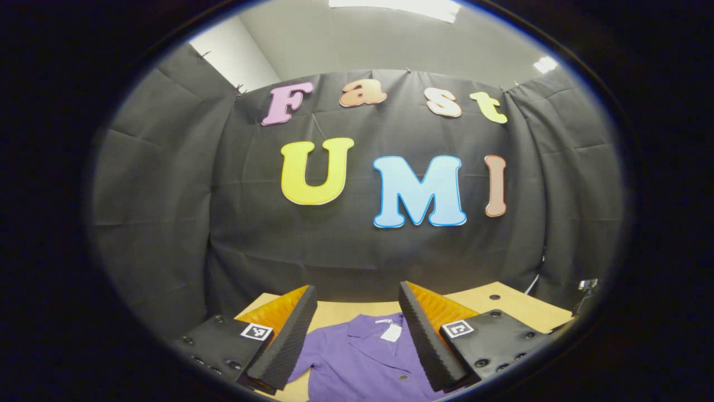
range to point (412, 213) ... 29 in
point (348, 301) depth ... 29 in
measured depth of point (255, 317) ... 3 in
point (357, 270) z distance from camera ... 29 in
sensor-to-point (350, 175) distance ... 31 in
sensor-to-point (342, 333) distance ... 17 in
